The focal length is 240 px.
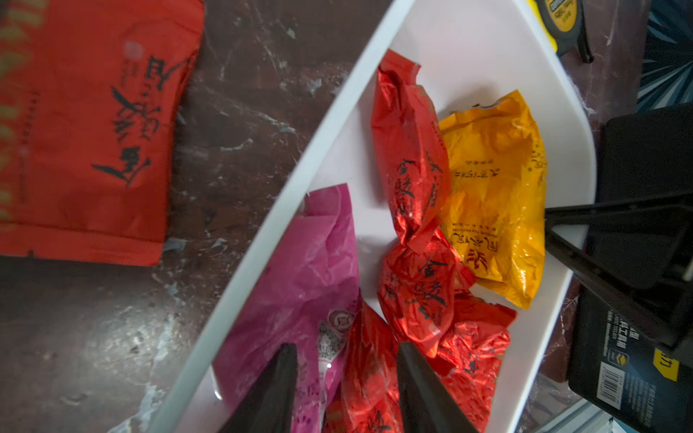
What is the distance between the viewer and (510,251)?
0.435ft

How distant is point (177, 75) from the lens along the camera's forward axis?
0.098 m

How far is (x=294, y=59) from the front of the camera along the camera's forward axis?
0.130m

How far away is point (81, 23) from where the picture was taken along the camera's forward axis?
0.282ft

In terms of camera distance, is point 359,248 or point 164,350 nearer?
point 164,350

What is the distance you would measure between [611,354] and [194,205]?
1.456 feet

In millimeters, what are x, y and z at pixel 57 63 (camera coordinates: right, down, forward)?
(-99, -49, 83)

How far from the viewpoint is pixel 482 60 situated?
13.2cm

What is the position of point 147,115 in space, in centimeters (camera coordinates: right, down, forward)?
(-7.7, -3.7, 9.4)

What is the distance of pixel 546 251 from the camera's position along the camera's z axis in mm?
151

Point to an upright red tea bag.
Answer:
[370,375]

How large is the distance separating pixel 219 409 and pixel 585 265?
20.6 cm

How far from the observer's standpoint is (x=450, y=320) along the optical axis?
122mm

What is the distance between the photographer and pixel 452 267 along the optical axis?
139 millimetres

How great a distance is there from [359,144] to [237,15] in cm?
8.4

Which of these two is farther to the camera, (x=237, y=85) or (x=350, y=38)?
(x=350, y=38)

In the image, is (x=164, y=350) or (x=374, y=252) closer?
(x=164, y=350)

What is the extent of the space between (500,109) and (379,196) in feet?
0.273
